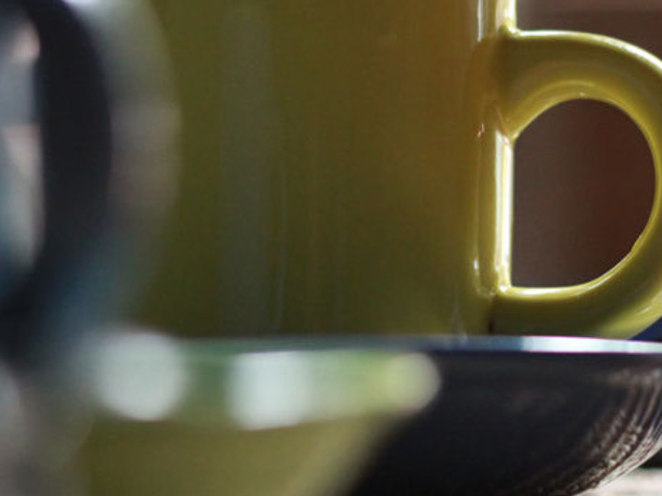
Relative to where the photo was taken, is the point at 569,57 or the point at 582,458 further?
the point at 569,57

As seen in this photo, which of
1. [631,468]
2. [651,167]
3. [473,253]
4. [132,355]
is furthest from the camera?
[651,167]

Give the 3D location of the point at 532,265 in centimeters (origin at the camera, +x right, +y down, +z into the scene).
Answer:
(36, 3, 255)

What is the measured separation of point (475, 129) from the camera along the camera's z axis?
38 centimetres

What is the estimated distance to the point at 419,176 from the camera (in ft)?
1.21

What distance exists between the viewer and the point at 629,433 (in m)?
0.29

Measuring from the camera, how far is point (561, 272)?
2.57 meters

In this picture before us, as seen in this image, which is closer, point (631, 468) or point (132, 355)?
point (132, 355)

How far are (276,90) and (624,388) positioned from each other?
130mm

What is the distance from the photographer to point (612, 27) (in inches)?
101

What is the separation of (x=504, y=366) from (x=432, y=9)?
0.14m

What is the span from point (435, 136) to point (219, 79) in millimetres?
56

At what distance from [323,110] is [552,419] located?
12 centimetres

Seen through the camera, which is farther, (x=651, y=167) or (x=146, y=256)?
(x=651, y=167)

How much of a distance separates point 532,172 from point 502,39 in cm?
223

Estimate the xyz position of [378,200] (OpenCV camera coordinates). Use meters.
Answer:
(0.01, -0.01, 0.36)

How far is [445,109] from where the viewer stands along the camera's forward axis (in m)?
0.37

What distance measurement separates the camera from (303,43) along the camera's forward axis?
14.3 inches

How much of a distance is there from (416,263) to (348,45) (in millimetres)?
57

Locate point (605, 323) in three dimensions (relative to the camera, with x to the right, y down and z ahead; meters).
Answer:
(0.07, 0.02, 0.38)

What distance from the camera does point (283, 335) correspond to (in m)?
0.36

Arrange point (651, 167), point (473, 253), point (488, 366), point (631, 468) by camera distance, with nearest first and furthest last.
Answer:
point (488, 366) < point (631, 468) < point (473, 253) < point (651, 167)

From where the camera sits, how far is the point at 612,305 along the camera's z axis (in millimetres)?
380
